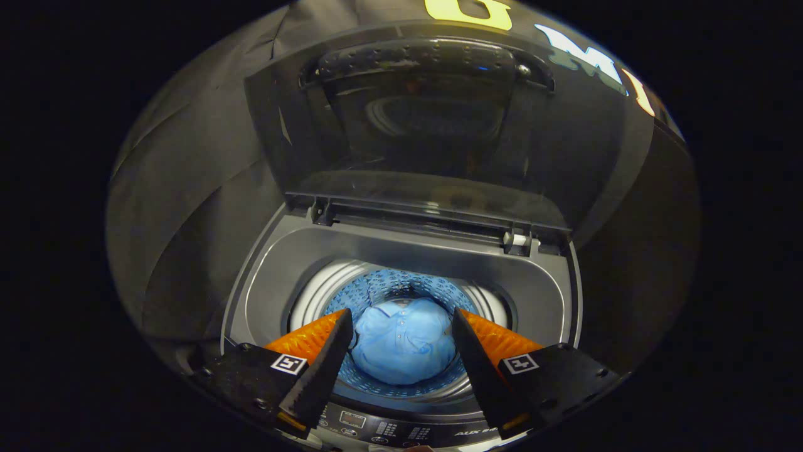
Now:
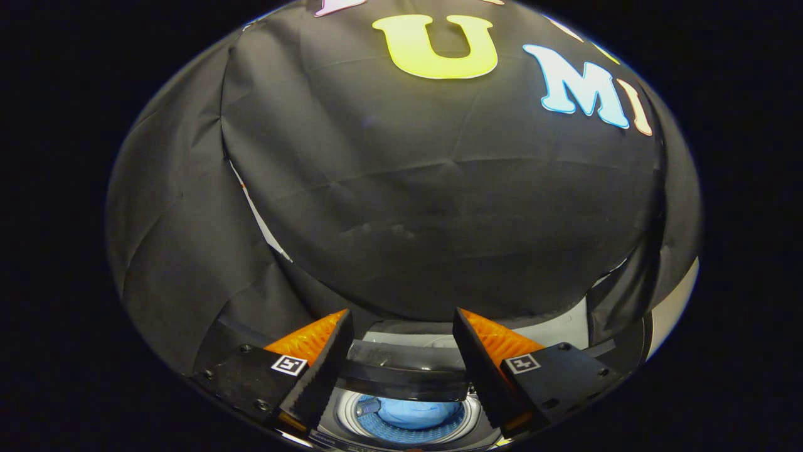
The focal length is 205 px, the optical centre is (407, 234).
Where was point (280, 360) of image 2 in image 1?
on the gripper
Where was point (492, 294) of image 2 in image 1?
hidden
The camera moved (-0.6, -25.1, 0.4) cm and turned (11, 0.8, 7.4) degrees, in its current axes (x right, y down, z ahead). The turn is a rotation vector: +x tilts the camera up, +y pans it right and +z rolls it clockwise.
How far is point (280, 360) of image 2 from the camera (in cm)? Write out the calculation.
Match in image 1: it moves with the camera, so can't triangulate
Estimated depth ≈ 6.3 cm
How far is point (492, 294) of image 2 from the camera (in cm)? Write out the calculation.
Match in image 1: hidden, so can't triangulate
Estimated depth ≈ 76.1 cm
